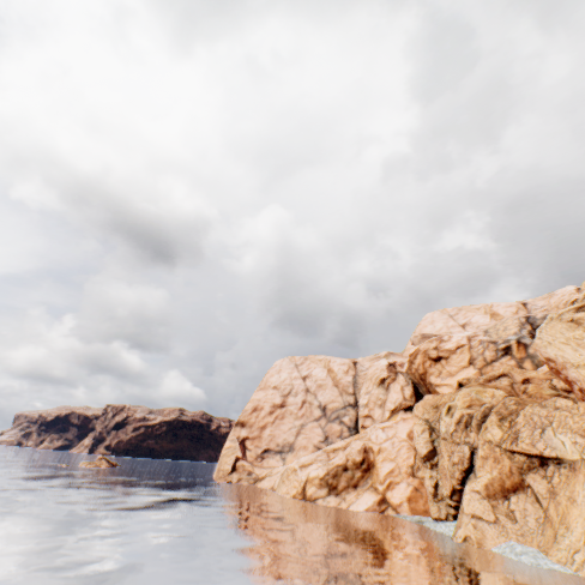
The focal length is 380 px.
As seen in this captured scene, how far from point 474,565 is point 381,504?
917 inches

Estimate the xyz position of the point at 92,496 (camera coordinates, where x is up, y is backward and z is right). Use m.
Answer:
(-23.94, -45.68, -23.78)

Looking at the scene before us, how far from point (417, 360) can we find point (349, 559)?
145 feet

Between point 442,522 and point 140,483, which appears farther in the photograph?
point 140,483

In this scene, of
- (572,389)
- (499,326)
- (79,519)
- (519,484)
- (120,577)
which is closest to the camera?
(120,577)

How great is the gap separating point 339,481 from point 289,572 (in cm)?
3398

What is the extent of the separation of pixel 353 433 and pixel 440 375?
80.3 feet

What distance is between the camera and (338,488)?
5696 cm

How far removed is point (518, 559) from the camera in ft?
112

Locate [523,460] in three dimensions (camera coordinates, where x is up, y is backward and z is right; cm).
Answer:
(-1627, -4139, 2232)

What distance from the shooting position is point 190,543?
29612 mm

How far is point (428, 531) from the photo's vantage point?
140 ft

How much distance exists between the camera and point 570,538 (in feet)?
112

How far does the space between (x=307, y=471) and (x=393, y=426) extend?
15397 mm

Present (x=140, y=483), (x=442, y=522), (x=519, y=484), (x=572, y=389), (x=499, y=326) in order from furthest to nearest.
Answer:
(x=499, y=326), (x=140, y=483), (x=572, y=389), (x=442, y=522), (x=519, y=484)

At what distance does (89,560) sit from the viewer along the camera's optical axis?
23.8 metres

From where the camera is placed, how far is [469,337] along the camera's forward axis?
225 ft

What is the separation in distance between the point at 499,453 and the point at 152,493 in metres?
42.1

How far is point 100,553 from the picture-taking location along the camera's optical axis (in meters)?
25.4

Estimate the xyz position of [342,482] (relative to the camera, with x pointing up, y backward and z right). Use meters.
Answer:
(-26.40, -57.29, 6.57)

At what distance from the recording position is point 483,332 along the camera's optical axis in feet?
231

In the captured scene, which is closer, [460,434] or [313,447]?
[460,434]

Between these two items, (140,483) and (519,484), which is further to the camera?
(140,483)
